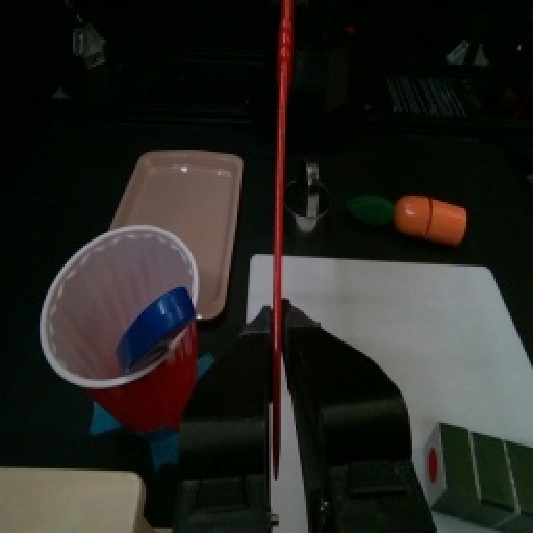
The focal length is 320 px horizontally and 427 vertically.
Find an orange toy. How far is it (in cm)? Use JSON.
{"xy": [432, 219], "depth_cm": 32.7}
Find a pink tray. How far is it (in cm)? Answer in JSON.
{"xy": [180, 198], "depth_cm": 37.6}
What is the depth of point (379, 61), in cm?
56.8
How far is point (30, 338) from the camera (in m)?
0.286
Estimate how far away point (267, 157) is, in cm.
43.6
